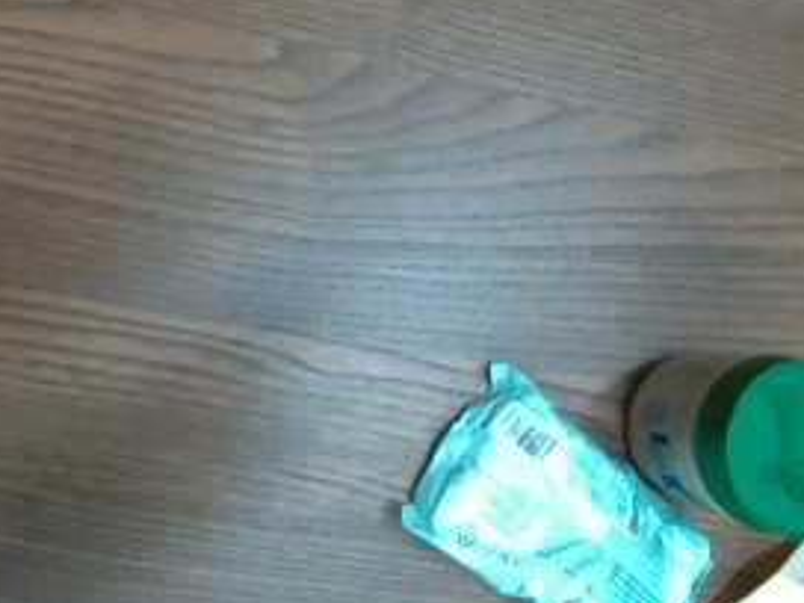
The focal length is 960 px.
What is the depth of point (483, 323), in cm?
41.9
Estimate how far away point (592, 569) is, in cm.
39.0
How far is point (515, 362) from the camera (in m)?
0.42
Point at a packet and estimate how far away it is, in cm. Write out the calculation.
Pixel: (530, 506)
Opposite edges: (516, 597), (614, 463)
Size in pixels = √((614 − 516)² + (597 − 463)²) = 166 px
Real size ≈ 6.8 cm
Distance from the camera = focal length × real size ÷ size in pixels = 960 × 6.8 ÷ 166 = 39.3 cm
